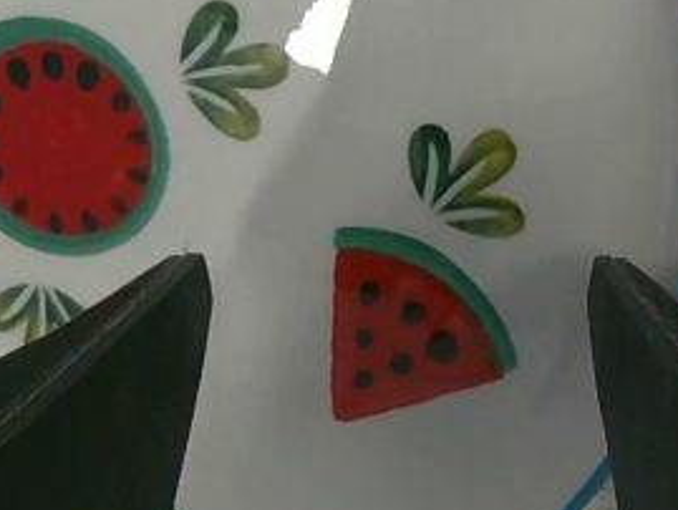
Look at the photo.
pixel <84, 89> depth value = 16.5 centimetres
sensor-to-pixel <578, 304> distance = 16.8 centimetres
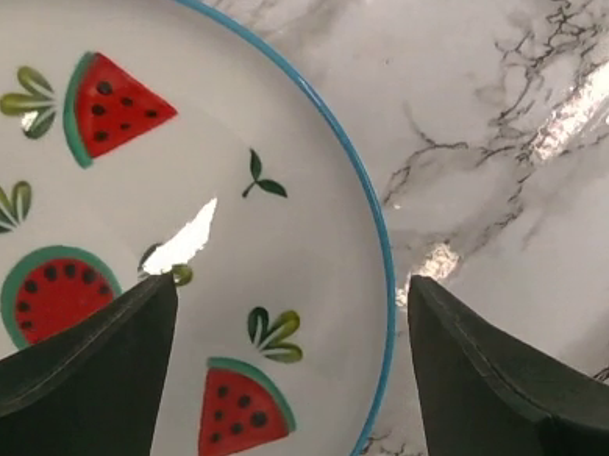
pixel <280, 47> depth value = 21.3 centimetres
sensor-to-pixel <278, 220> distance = 20.4 centimetres
